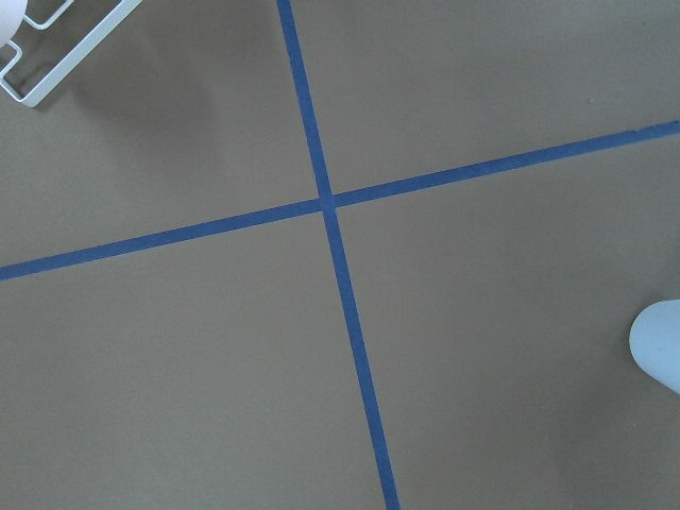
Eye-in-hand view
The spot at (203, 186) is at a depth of 37.2 centimetres.
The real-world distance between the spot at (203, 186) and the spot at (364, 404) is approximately 20.3 centimetres.
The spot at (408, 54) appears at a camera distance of 36.8 centimetres.
